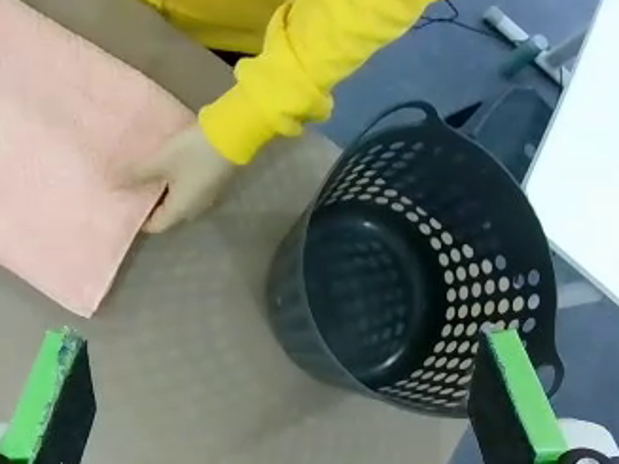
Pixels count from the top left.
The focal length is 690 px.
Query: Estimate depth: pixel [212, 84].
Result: The depth is 74.4 cm.
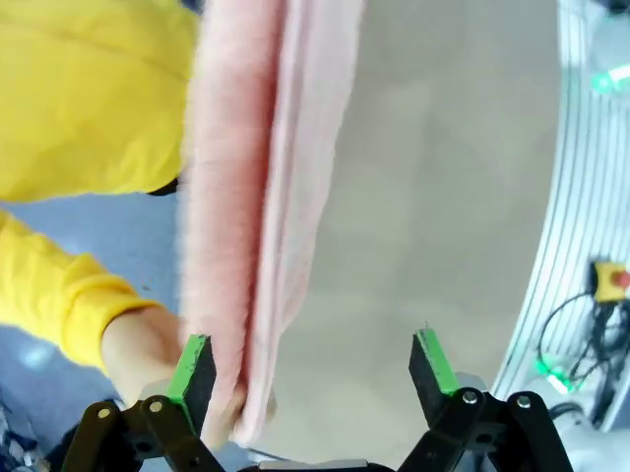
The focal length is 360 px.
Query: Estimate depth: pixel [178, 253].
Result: The depth is 157.2 cm.
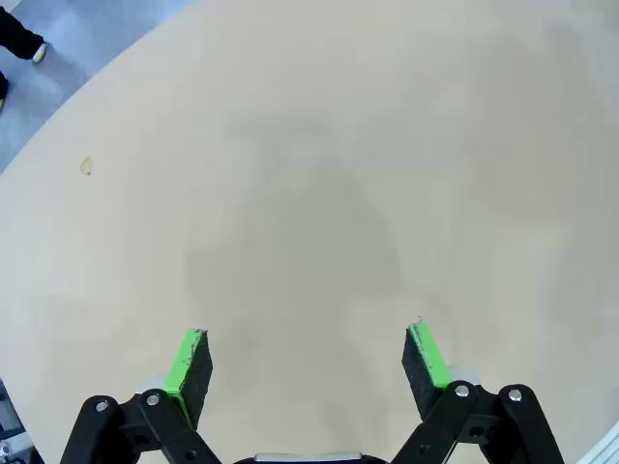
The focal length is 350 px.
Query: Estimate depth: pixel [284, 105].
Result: The depth is 27.3 cm.
